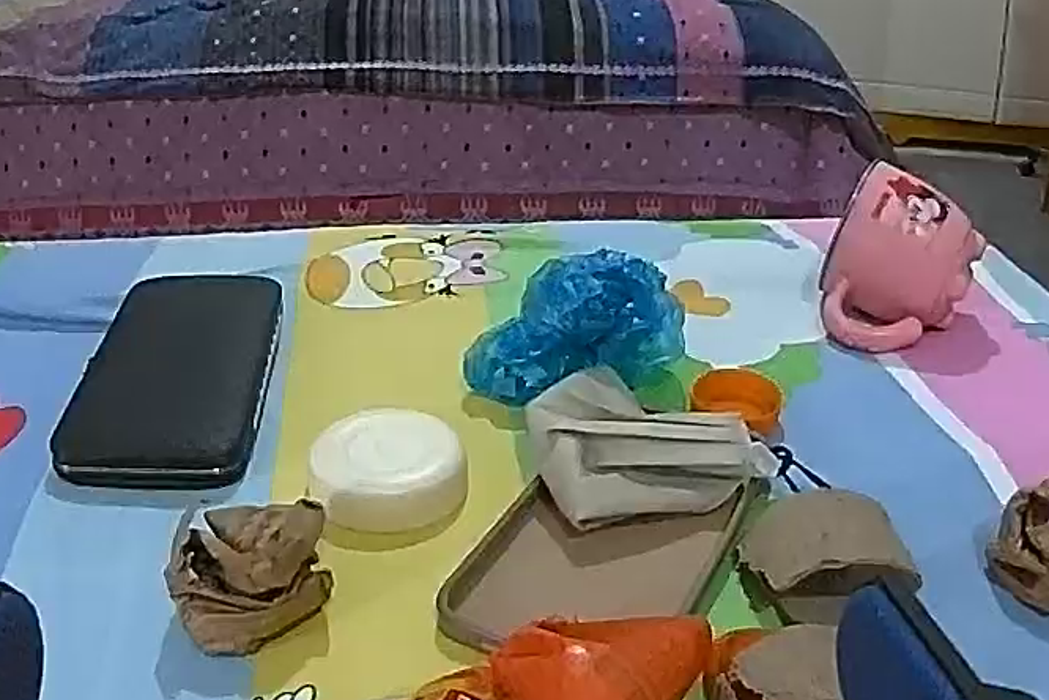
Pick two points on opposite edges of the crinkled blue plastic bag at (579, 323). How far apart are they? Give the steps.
Real span ≈ 9.0 cm
Edges: (473, 342), (679, 307)
Apparent span = √((679 − 473)² + (342 − 307)²) = 209 px
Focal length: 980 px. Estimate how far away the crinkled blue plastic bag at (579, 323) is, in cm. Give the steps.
Depth = focal length × real span / apparent span = 980 × 9.0 / 209 = 42.2 cm
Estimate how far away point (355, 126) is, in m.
1.185
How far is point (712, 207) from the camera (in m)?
1.216
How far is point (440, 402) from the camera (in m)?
0.418
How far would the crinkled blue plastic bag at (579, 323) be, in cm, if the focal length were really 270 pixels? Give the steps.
Depth = focal length × real span / apparent span = 270 × 9.0 / 209 = 11.6 cm
